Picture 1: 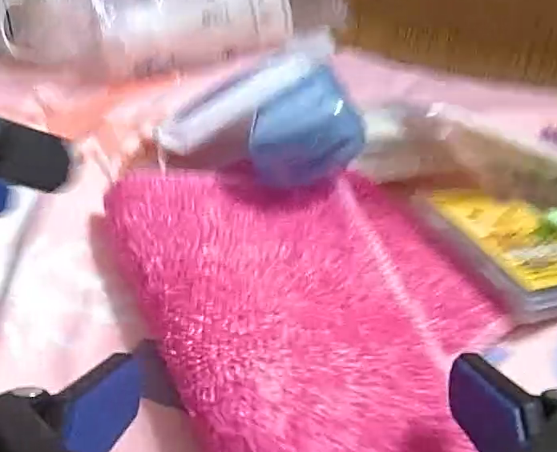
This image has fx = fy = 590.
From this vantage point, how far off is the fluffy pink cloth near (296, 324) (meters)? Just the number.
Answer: 0.187
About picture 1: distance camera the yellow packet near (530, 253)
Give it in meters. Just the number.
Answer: 0.218
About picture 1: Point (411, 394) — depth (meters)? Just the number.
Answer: 0.164
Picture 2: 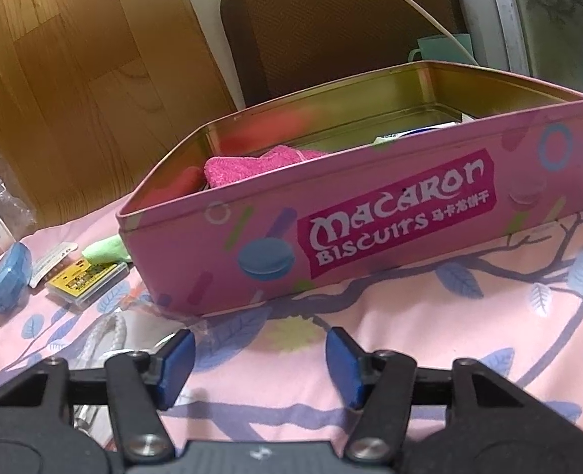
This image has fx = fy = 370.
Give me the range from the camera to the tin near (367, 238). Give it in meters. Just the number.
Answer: 0.193
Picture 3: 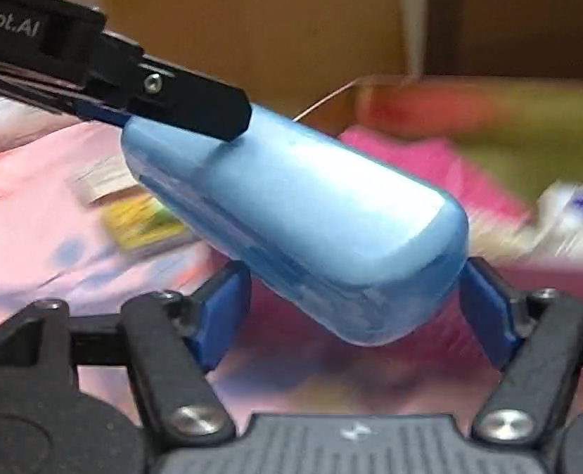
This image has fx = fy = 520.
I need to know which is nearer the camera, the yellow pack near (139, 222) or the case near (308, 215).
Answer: case
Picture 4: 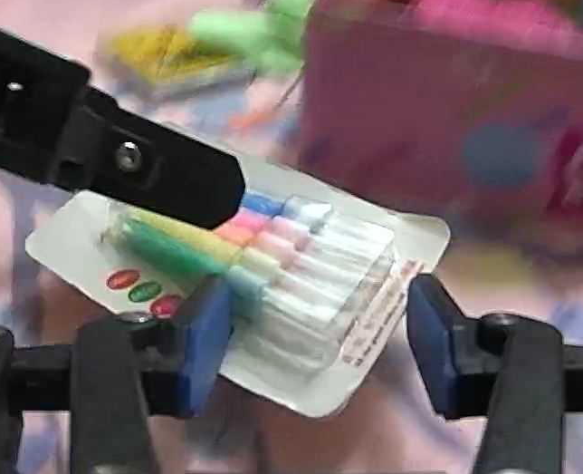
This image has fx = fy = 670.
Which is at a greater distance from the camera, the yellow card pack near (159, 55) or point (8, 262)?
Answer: yellow card pack near (159, 55)
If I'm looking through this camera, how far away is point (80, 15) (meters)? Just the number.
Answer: 0.437
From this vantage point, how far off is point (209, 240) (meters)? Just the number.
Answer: 0.154
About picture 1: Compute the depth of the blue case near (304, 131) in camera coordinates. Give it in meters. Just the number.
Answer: 0.249
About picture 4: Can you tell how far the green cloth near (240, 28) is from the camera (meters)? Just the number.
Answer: 0.342
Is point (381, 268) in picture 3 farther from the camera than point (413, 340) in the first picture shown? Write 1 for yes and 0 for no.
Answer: 0
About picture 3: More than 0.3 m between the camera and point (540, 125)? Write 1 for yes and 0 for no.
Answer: 1
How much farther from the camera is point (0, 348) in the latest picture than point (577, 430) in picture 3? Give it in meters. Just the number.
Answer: 0.033
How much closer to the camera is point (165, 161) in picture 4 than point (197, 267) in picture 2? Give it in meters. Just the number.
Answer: 0.072
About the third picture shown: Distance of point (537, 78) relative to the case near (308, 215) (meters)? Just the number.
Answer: 0.459
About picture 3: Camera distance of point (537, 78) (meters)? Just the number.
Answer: 0.490
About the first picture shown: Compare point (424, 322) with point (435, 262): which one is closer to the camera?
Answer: point (424, 322)
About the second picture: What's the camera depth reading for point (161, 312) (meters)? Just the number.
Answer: 0.219
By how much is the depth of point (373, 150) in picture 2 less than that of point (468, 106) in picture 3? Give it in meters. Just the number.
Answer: 0.305
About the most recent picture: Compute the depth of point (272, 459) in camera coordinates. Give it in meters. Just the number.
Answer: 0.159
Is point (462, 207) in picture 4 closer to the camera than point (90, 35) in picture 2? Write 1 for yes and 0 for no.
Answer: 1
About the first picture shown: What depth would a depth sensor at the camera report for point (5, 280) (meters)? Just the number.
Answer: 0.231
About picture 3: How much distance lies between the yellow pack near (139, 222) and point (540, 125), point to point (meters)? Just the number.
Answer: 0.371
